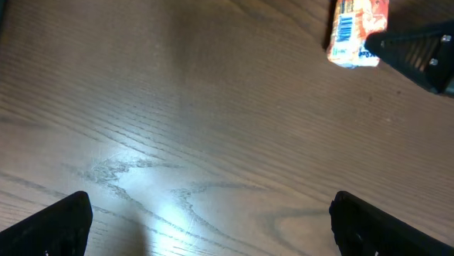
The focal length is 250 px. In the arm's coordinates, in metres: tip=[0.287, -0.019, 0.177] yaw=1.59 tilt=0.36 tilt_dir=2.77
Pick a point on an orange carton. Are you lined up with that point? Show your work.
Orange carton: at (362, 7)
Spot straight below the gripper: (183, 127)
Error right in the image ≈ 0.182 m
Error up in the image ≈ 0.129 m
Image right, in the arm's axes = (cos(yaw), sin(yaw)) = (cos(1.59), sin(1.59)) = (-0.019, 1.000)
Image up, in the arm's axes = (-sin(yaw), cos(yaw)) = (-1.000, -0.019)
Move = error right * image right + error up * image up = 0.182 * (-0.019, 1.000) + 0.129 * (-1.000, -0.019) = (-0.132, 0.180) m
Target = tip + move = (0.287, -0.019) + (-0.132, 0.180) = (0.155, 0.161) m
Length of the move = sqrt((-0.132)^2 + 0.180^2) = 0.223 m
Lined up (within 0.02 m)? 0.223 >= 0.02, so no
